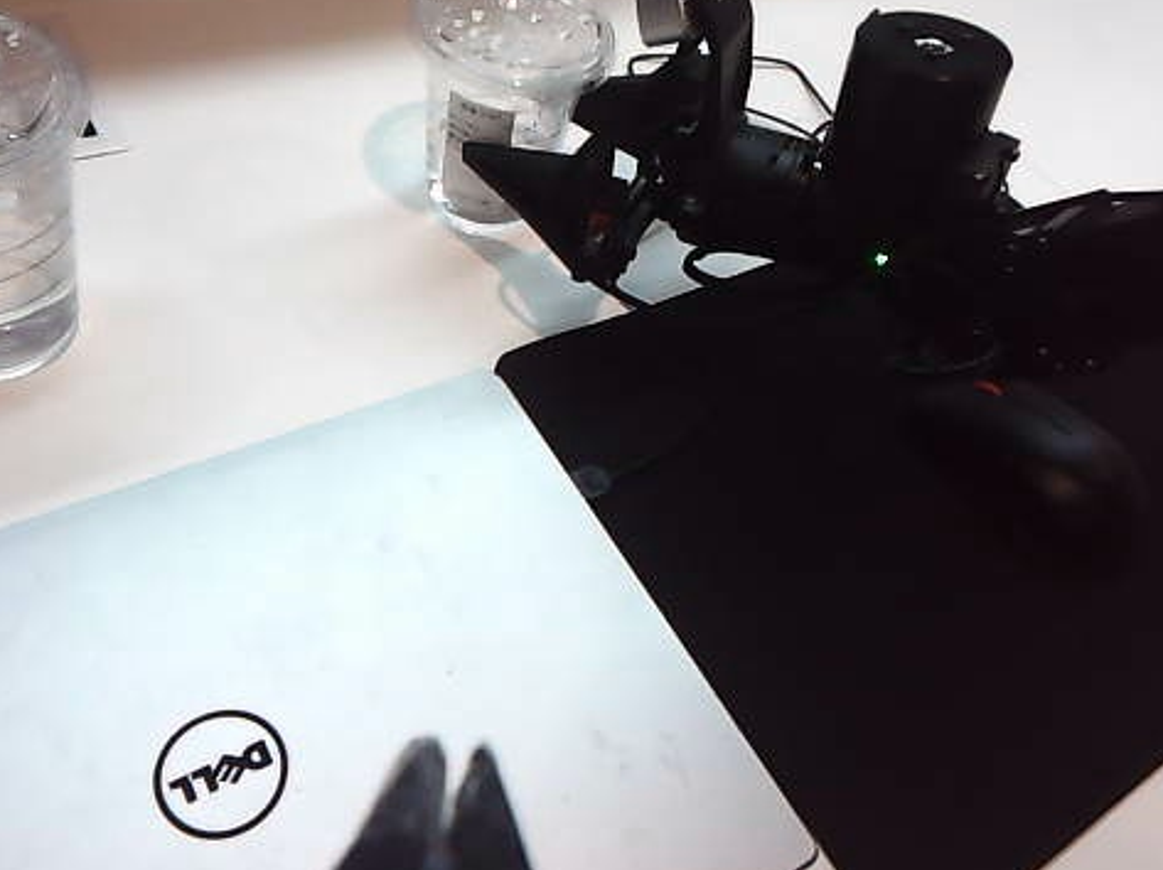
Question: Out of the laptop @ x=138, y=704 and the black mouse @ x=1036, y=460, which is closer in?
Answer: Pretty sure it's the laptop.

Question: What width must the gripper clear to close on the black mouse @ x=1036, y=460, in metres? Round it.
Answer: That'd be about 0.06 metres.

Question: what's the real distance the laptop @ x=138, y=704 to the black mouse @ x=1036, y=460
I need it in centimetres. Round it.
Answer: Close to 38 centimetres.

